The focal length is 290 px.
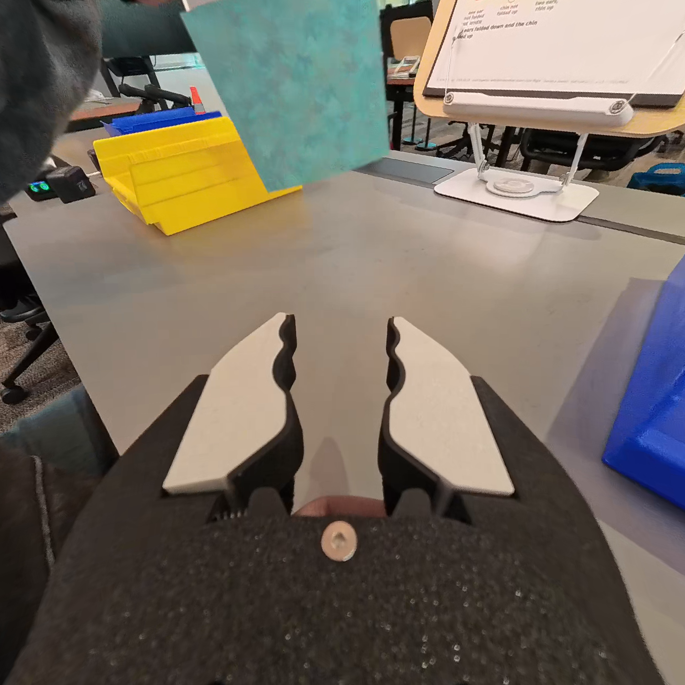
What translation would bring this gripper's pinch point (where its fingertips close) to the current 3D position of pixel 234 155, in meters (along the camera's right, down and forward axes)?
(-0.164, -0.275, 0.296)

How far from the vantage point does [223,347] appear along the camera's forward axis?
27.4cm

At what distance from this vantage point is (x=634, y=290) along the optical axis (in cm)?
29.9

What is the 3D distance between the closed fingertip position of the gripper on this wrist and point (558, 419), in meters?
0.179

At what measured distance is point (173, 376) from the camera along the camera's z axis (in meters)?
0.252

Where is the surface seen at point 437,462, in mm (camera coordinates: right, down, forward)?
(22, 28, 66)

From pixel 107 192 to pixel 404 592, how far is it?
84.5cm

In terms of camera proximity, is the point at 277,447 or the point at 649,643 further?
the point at 649,643

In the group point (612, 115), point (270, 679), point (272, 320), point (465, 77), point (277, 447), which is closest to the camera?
point (270, 679)

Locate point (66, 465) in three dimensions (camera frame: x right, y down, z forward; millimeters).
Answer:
(-297, 133, 309)

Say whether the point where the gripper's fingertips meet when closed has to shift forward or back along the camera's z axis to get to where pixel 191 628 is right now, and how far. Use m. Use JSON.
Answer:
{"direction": "back", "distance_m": 0.103}

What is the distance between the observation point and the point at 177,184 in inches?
16.17

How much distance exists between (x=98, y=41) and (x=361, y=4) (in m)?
0.261

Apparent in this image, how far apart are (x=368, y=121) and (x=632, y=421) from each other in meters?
0.316

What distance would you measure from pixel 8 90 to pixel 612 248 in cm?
65.9

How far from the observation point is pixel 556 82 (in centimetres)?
33.7

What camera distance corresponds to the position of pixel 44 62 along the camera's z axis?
259 millimetres

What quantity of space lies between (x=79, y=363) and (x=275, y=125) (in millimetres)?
289

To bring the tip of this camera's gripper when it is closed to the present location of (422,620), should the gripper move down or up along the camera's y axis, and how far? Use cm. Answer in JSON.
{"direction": "down", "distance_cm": 5.0}

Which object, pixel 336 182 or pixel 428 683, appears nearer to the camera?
pixel 428 683

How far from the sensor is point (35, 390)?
1093 mm

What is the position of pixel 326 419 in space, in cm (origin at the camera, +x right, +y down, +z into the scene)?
(-1.2, 5.7, 21.5)

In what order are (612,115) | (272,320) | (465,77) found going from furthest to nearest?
1. (465,77)
2. (612,115)
3. (272,320)

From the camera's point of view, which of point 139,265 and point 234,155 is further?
point 234,155

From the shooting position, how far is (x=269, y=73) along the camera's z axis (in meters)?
0.246

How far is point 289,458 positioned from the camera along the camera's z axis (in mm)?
71

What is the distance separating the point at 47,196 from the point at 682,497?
1.095m
